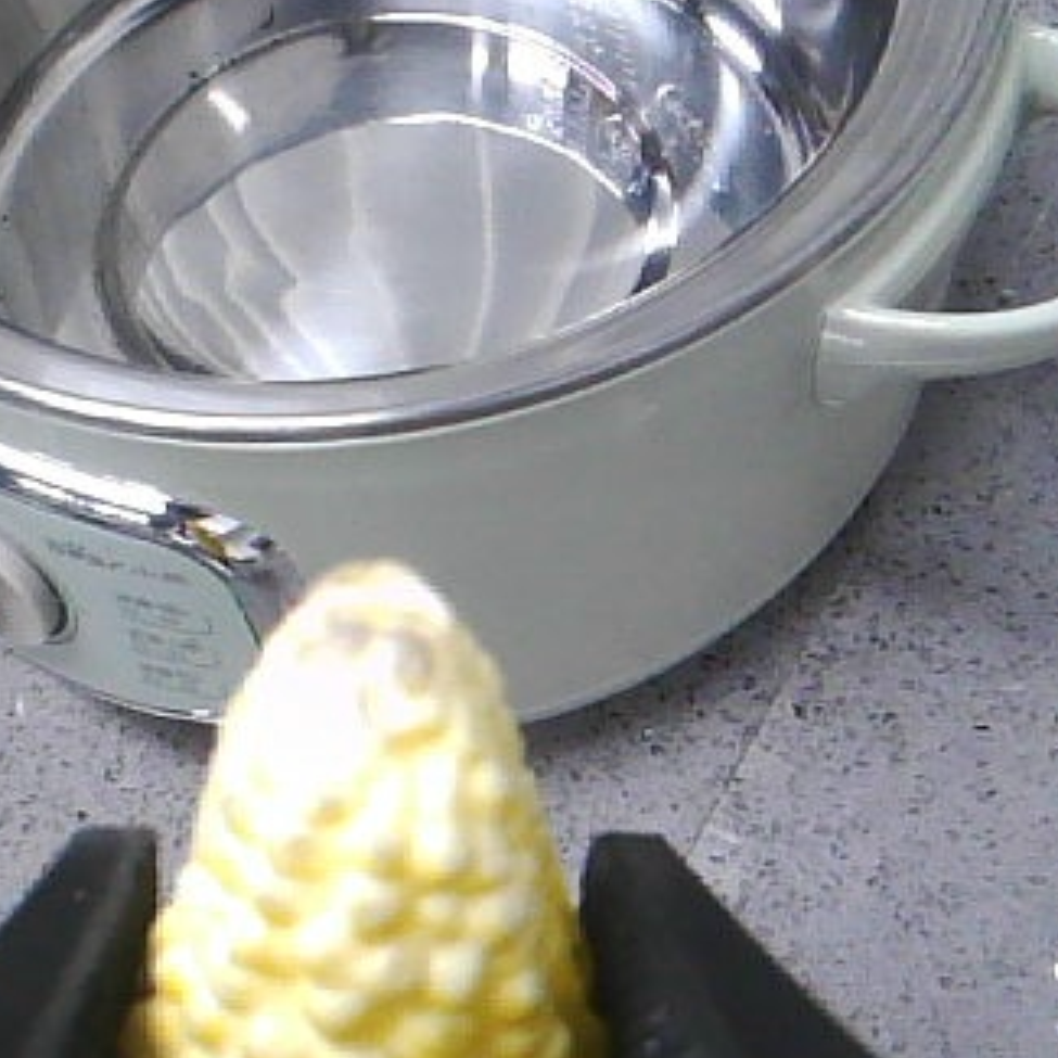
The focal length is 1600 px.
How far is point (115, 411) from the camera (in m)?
0.244
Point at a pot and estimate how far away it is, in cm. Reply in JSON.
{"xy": [258, 200], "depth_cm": 39.5}
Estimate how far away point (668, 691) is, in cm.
35.0
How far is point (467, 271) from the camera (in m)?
0.385
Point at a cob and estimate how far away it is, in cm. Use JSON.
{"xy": [366, 1046], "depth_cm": 8.7}
